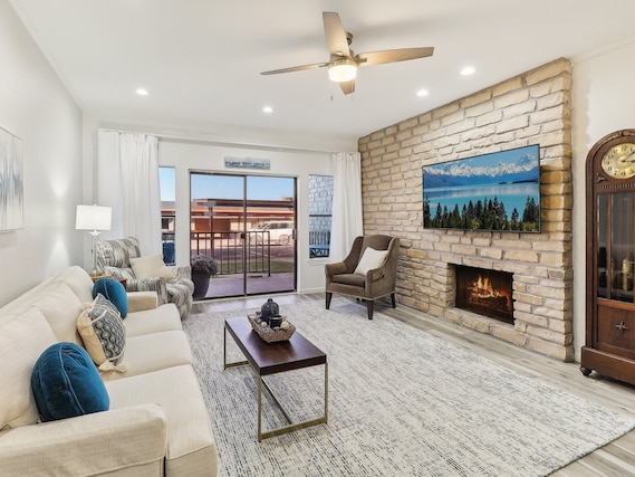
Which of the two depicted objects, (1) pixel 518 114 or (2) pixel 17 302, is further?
(1) pixel 518 114

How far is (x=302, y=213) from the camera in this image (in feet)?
19.1

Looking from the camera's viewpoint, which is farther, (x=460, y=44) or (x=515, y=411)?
(x=460, y=44)

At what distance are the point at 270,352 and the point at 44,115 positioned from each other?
2646 millimetres

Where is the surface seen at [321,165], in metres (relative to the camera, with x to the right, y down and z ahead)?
(0.07, -1.24, 5.90)

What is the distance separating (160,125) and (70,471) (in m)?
4.55

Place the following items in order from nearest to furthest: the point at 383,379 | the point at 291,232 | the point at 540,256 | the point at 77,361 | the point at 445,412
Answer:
the point at 77,361
the point at 445,412
the point at 383,379
the point at 540,256
the point at 291,232

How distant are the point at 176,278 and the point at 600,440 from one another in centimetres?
417

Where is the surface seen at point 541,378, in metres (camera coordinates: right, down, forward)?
(1.77, 1.10, 2.80)

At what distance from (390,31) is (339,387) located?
8.79 ft

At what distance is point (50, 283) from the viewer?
2276 millimetres

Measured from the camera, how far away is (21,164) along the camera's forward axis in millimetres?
2212

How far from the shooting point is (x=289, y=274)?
6146 mm

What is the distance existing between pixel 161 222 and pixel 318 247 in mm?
2592

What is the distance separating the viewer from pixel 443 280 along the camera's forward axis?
439cm

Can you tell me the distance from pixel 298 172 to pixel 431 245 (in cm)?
245

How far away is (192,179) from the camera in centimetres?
519

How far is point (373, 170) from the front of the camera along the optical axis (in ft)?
18.8

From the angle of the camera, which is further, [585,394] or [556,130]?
[556,130]

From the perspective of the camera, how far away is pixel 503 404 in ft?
7.78

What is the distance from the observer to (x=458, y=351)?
3332 millimetres

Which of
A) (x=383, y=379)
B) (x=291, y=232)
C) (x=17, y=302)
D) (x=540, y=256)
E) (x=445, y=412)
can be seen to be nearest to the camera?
(x=17, y=302)

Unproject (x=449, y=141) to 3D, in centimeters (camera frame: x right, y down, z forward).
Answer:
(160, -118, 428)
